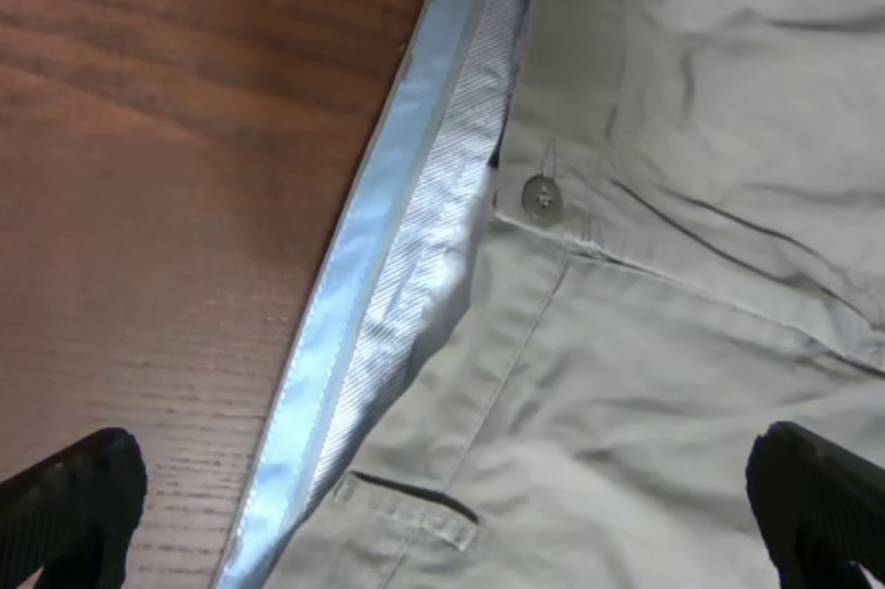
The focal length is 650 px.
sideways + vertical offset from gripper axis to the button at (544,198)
Go 3.5 centimeters right and 2.1 centimeters down.
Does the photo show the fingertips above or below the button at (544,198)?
In the photo, the fingertips are below the button at (544,198).
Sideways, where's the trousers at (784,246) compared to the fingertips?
I'd say 13.2 centimeters right.
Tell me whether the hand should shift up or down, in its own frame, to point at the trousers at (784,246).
It's down.
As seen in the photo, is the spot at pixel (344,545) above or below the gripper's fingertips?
The spot at pixel (344,545) appears below the gripper's fingertips in the photo.
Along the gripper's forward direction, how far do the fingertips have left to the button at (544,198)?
It's 14.6 centimeters.
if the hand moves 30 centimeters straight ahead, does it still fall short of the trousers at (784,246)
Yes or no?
no
